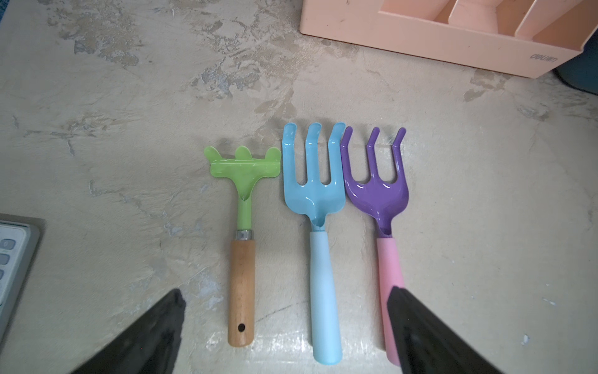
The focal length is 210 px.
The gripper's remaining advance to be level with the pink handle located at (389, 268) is 80 mm.
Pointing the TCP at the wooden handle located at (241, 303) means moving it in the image down.
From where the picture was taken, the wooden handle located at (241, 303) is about 176 mm away.
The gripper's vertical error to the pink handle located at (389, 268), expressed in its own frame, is 70 mm down.
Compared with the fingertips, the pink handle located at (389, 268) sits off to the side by 95 mm right.
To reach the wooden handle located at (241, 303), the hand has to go left.
